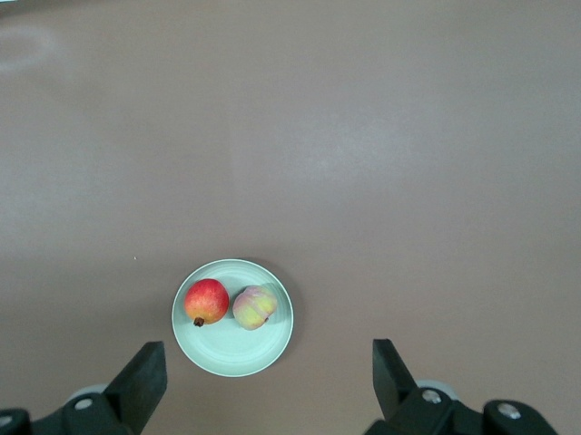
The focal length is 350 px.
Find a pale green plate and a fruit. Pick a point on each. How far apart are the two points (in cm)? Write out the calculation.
Pale green plate: pixel (227, 349), depth ≈ 66.7 cm
Fruit: pixel (206, 301), depth ≈ 59.8 cm
Gap across the image ≈ 11.1 cm
Depth gap = 66.7 − 59.8 = 6.9 cm
Straight-line distance = √(gap across the image² + depth gap²) = √(11.1² + 6.9²) = 13.1 cm
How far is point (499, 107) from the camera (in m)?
0.644
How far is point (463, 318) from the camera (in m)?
0.674
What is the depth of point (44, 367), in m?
0.679
